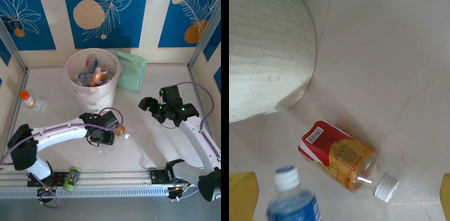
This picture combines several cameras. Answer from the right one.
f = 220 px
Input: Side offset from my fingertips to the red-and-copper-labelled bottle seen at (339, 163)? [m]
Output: Left 0.011 metres.
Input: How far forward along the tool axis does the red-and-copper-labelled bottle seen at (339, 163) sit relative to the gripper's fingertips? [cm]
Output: 14.0 centimetres.
